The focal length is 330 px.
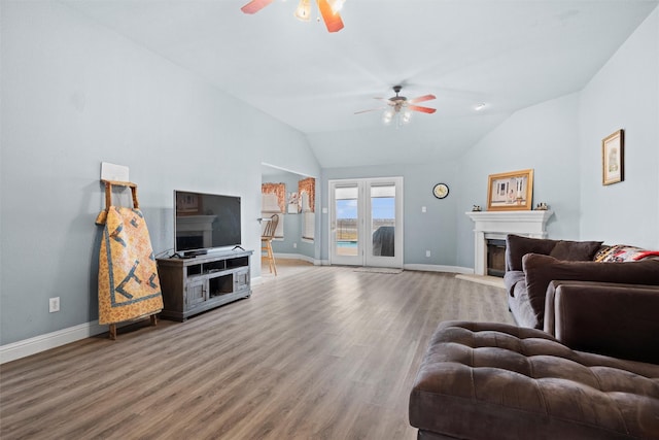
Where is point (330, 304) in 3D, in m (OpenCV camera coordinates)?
(0.01, 1.06, 4.10)

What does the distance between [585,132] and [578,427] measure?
4672 mm

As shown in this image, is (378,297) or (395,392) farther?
(378,297)

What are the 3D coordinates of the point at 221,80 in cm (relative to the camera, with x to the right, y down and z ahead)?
(-138, -179, 420)

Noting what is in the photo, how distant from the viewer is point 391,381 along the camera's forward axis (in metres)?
2.12

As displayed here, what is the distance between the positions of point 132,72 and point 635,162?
4940mm

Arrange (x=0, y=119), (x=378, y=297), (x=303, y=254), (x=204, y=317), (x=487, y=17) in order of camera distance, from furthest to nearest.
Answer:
(x=303, y=254) → (x=378, y=297) → (x=204, y=317) → (x=487, y=17) → (x=0, y=119)

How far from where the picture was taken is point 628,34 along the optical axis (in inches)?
123

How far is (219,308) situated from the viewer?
3.90 m

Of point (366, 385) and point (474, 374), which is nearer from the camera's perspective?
point (474, 374)

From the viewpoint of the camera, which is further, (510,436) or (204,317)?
(204,317)

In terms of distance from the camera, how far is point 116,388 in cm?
203

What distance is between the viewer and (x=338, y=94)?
4.61 meters

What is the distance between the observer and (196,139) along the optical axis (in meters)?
4.11

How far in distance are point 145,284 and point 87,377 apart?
1.03 meters

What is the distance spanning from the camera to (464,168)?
648 cm

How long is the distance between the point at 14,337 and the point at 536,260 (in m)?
3.67

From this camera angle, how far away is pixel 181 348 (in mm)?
2676

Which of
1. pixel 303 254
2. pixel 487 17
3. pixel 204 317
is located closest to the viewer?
pixel 487 17

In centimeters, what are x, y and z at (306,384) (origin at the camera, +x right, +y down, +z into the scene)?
(-15, 105, 208)

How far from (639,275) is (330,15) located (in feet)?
7.79

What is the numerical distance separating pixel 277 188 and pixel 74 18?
6084 mm

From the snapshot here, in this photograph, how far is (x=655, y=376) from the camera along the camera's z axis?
1306 mm
